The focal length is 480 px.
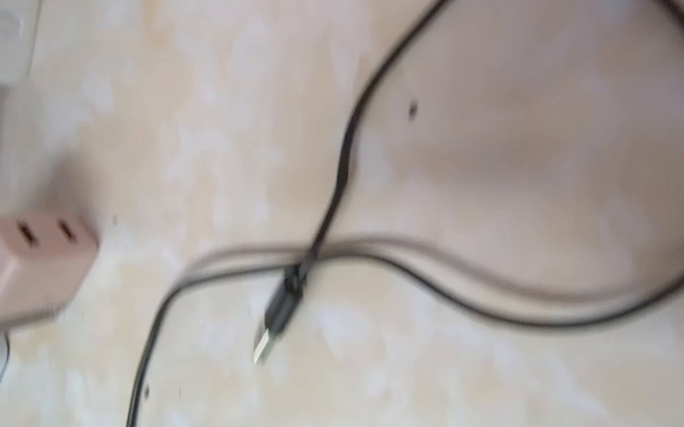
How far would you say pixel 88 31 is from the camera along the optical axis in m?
0.22

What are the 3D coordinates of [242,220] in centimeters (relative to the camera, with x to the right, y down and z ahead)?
(-3.9, 0.2, 18.9)

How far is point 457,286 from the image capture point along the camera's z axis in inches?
6.19

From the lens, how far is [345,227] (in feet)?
0.56

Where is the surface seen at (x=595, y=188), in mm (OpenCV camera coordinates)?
(73, -7, 142)

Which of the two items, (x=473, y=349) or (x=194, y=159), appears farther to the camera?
(x=194, y=159)

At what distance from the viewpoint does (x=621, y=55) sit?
13.8cm

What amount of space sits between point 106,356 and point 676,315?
0.728 feet

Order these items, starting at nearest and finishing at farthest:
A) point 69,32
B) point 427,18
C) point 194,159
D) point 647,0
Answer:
point 647,0 → point 427,18 → point 194,159 → point 69,32

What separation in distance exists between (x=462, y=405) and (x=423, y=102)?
0.303 ft

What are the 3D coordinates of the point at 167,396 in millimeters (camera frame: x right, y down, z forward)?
(-75, 73, 206)

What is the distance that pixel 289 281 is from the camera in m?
0.17

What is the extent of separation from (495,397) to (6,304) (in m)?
0.19

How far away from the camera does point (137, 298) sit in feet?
0.70

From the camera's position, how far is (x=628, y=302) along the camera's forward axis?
140 millimetres

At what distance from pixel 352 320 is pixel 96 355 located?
0.438ft

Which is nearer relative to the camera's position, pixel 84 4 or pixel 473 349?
pixel 473 349

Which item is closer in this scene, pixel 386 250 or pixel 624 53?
pixel 624 53

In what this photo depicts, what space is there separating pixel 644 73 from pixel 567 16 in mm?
26

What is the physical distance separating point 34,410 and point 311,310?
17.4cm

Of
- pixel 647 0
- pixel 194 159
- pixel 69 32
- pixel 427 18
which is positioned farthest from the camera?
pixel 69 32

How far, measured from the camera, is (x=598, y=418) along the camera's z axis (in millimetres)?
143

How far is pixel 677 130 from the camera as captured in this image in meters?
0.13
